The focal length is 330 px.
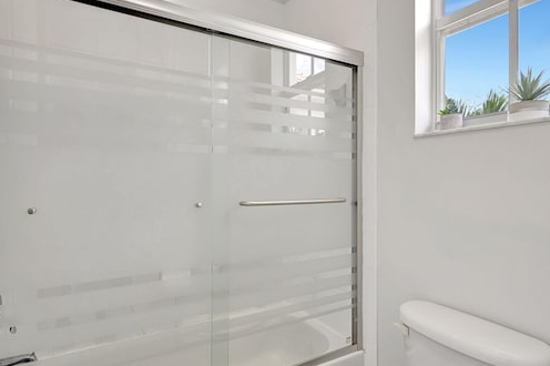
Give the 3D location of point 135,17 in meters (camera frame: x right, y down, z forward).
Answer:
(-0.49, -0.59, 1.15)

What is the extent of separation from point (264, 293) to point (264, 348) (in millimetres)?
238

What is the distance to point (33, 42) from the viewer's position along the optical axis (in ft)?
3.26

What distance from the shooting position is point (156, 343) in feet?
4.12

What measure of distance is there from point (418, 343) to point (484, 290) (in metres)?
0.29

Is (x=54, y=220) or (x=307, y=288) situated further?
(x=307, y=288)

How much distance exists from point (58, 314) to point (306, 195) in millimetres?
1003

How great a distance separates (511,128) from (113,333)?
1.49m

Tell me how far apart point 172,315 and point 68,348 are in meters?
0.33

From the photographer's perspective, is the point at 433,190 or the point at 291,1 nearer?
the point at 433,190

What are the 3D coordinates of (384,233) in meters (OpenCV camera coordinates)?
(0.50, 0.23, 1.49)

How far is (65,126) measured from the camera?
3.46 ft

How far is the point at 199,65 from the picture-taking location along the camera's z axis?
1.23 metres

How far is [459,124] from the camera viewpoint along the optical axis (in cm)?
127

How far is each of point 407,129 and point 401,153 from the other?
0.35 ft

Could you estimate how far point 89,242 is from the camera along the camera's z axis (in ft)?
3.65

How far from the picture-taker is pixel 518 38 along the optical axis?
1157 mm

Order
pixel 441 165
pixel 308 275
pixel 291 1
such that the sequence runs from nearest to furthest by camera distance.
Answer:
pixel 441 165 < pixel 308 275 < pixel 291 1

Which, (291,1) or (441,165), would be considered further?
(291,1)

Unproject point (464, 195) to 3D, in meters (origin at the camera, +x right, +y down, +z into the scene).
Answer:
(0.69, 0.05, 1.19)

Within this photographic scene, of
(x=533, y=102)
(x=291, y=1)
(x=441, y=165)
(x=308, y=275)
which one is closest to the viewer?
(x=533, y=102)

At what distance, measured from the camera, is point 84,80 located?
1.06 m

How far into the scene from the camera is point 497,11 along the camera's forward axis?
1223 millimetres
